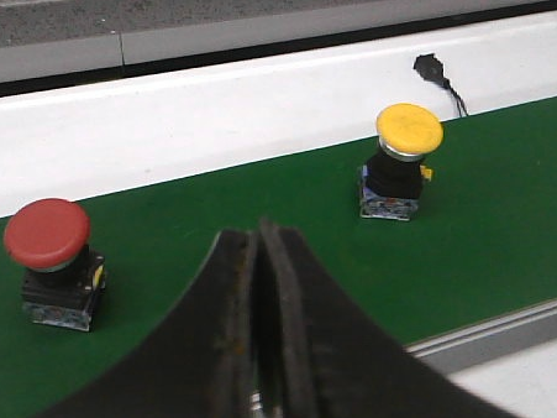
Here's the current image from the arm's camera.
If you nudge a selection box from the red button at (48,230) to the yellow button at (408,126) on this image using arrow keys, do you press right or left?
right

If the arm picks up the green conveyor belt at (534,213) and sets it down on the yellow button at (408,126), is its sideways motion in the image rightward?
no

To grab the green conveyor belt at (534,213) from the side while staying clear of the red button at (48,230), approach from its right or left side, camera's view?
right

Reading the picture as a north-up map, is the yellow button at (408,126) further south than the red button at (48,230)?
no

